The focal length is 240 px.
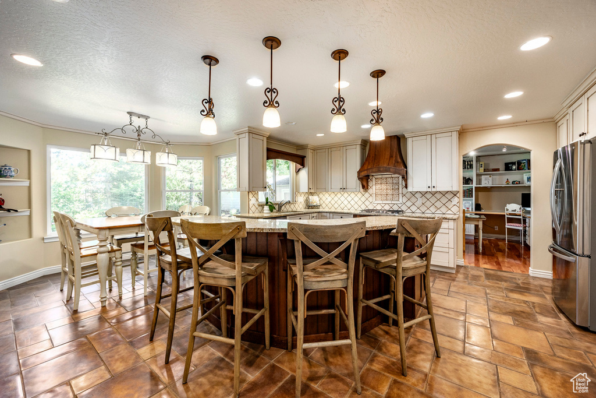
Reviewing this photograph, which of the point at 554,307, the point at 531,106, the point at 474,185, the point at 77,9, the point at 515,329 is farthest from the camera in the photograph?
the point at 474,185

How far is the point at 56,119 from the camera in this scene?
3723mm

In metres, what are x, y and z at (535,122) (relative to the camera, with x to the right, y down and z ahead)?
(3.73, -1.19, 3.81)

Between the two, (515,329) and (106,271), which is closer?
(515,329)

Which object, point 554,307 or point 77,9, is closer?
point 77,9

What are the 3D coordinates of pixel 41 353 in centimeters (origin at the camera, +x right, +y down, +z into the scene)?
(-203, 122, 192)

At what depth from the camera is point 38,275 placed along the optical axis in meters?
3.83

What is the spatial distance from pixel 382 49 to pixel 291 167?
3888mm

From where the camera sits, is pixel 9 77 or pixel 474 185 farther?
pixel 474 185

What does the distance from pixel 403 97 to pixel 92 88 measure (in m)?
3.48

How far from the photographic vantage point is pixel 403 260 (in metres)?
1.76

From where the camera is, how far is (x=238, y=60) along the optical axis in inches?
82.4

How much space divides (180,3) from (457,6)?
1681 millimetres

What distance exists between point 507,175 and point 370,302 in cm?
773

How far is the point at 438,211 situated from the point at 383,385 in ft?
12.3

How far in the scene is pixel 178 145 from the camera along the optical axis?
5359mm

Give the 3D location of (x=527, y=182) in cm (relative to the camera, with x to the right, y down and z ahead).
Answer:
(631, -46, 668)

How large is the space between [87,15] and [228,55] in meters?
0.90

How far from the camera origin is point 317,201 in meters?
6.15

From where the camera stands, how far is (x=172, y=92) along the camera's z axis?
2.74 m

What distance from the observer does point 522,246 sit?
591cm

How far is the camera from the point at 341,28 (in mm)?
1675

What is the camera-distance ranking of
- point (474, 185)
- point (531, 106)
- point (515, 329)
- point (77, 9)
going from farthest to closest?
point (474, 185), point (531, 106), point (515, 329), point (77, 9)
